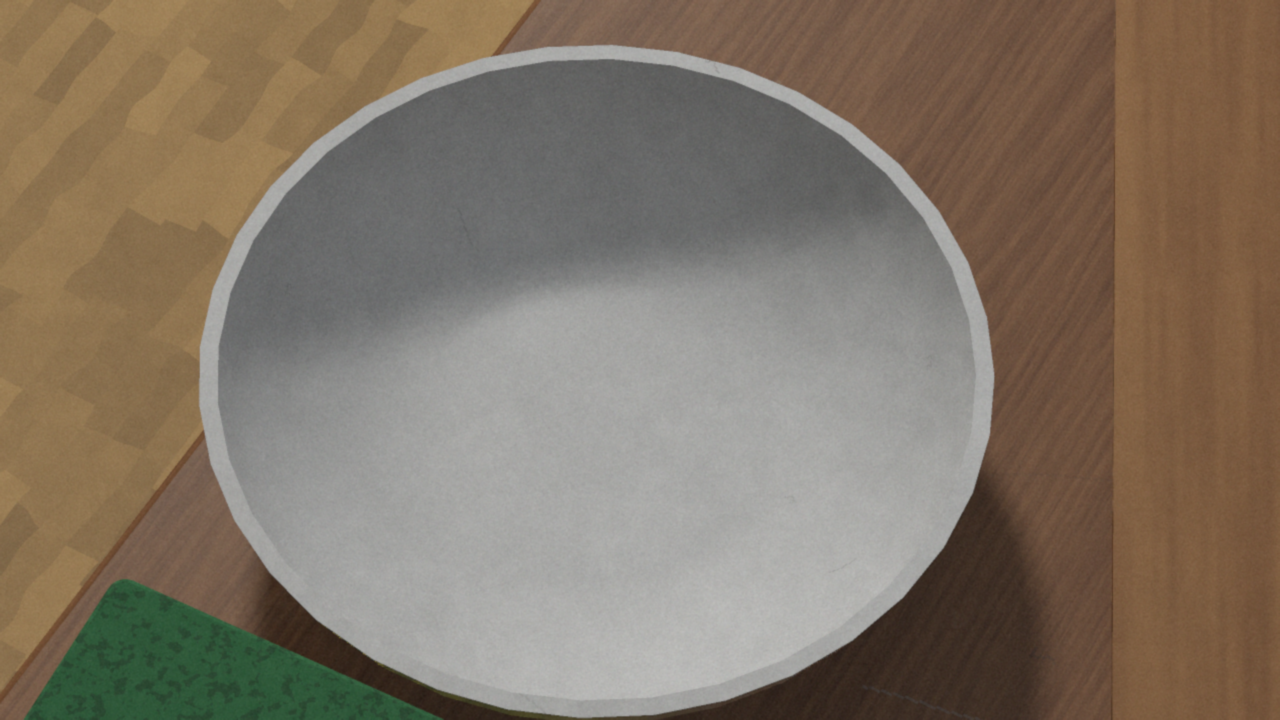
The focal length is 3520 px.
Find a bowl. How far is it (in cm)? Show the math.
Location: (596, 382)
Edge pixels: (200, 382), (993, 382)
Apparent size = 993 − 200 = 793 px
True size ≈ 13.0 cm
Depth = focal length × true size ÷ apparent size = 3520 × 13.0 ÷ 793 = 57.7 cm
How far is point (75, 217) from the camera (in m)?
1.56
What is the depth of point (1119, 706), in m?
0.58
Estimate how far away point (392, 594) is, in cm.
58.2
